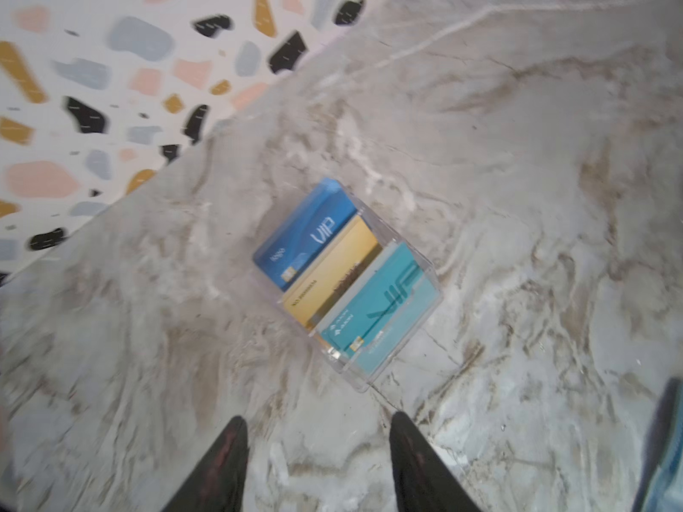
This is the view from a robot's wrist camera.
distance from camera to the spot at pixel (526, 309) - 0.24 m
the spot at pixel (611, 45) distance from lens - 0.32 m
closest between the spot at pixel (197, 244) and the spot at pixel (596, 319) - The spot at pixel (596, 319)
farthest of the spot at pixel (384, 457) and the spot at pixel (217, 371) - The spot at pixel (217, 371)
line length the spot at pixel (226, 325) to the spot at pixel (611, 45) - 0.46 m
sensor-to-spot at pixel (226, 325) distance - 0.27 m
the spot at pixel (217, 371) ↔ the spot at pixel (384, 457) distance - 0.16 m
